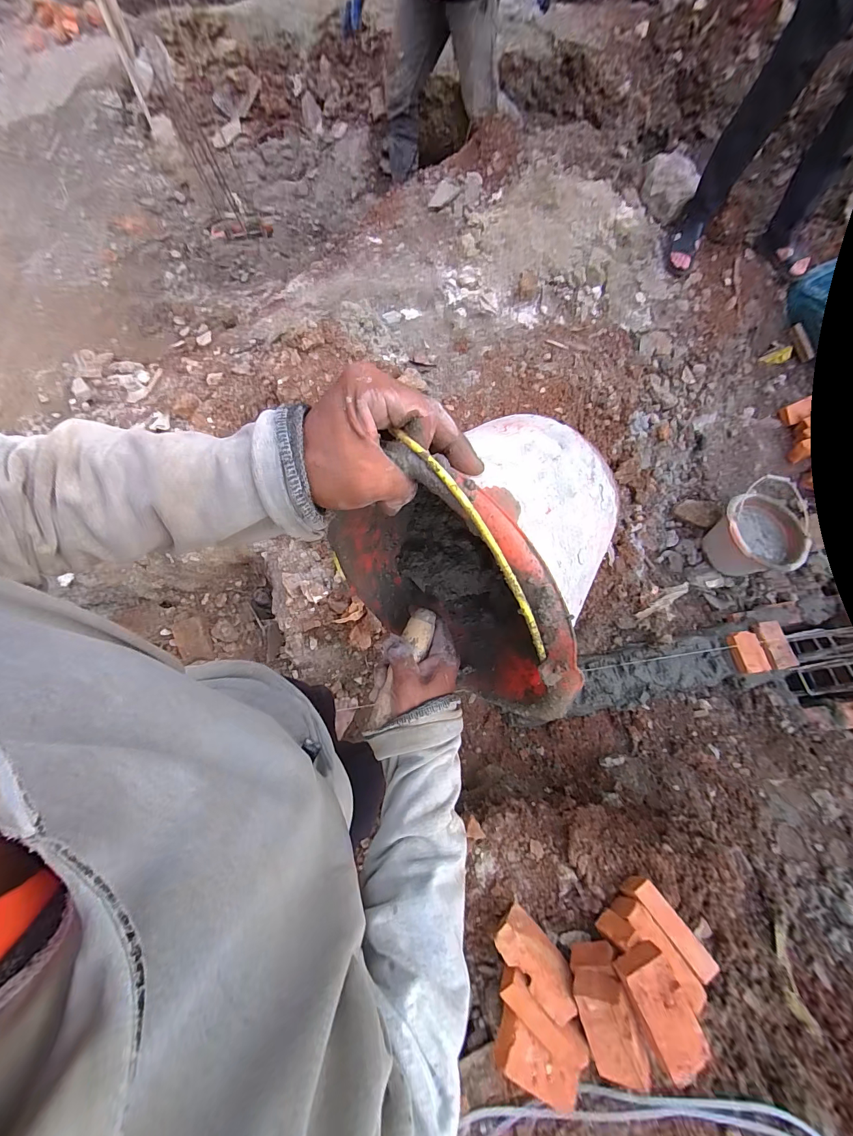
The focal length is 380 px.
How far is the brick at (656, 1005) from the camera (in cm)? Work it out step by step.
Endpoints: (632, 947), (695, 1080)
Physical span ≈ 24.1 cm
Apparent span = √((695 - 632)² + (1080 - 947)²) = 147 px
Distance = focal length · physical span / apparent span = 380 · 24.1 / 147 = 62.3 cm
